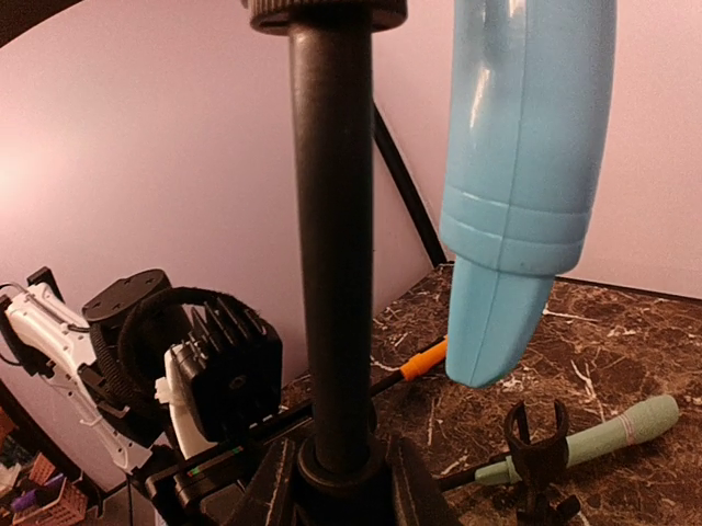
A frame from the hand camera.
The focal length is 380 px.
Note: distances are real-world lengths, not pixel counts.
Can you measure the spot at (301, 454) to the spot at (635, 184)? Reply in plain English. Straight-line distance, the spot at (301, 454) to the spot at (635, 184): 571 mm.
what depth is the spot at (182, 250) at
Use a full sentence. Looking through the camera, the spot at (182, 250) is about 682 mm away.
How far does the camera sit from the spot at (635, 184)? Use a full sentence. The range from the camera to the spot at (635, 184) is 417 mm.
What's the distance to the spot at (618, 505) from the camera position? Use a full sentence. The spot at (618, 505) lies at roughly 246 mm from the camera.
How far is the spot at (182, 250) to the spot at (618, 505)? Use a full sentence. The spot at (182, 250) and the spot at (618, 505) are 771 mm apart.
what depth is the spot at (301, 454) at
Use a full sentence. The range from the camera to the spot at (301, 454) is 77 mm.
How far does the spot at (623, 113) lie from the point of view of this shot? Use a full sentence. In this image, the depth of the spot at (623, 113) is roughly 378 mm.
